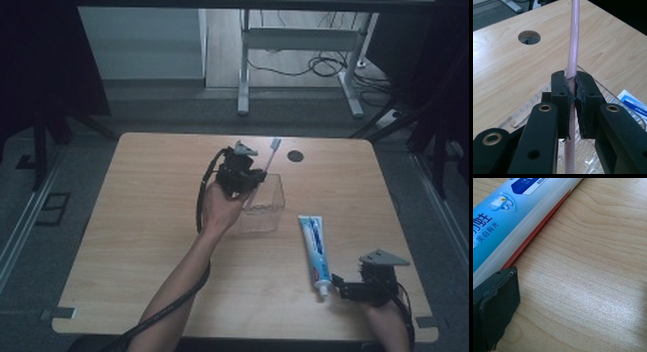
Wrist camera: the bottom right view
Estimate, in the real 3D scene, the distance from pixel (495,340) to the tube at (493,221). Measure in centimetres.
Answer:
6.3 centimetres
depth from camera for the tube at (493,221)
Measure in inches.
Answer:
3.7 inches
